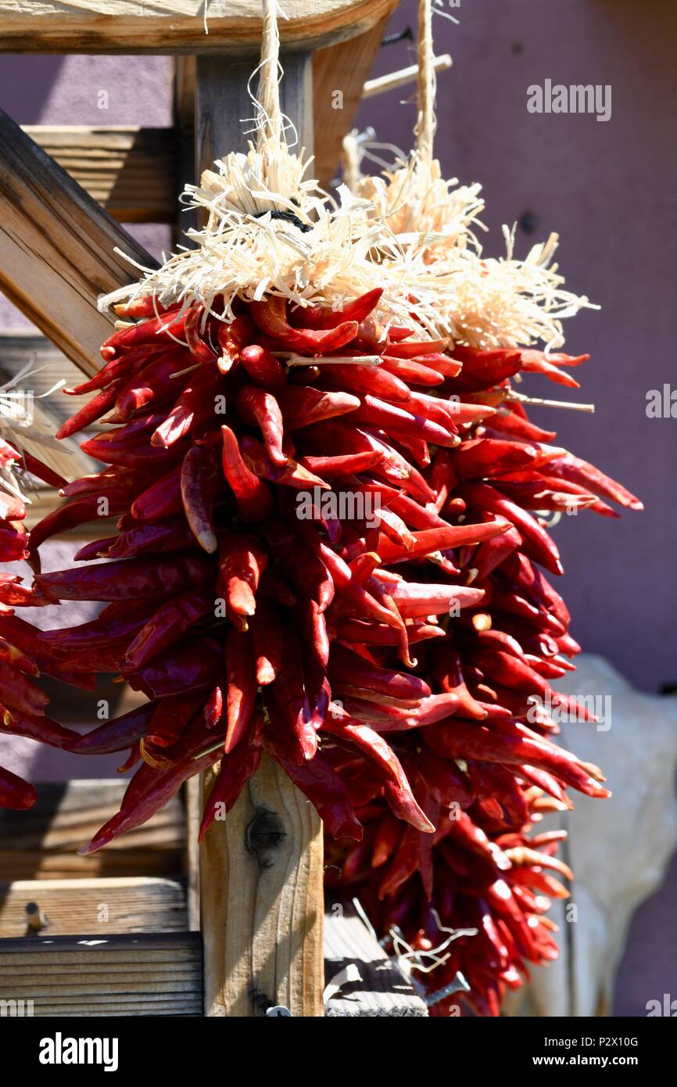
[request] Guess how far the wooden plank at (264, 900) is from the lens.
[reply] Around 1.28 meters.
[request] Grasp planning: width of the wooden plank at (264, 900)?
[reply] Around 0.09 meters.
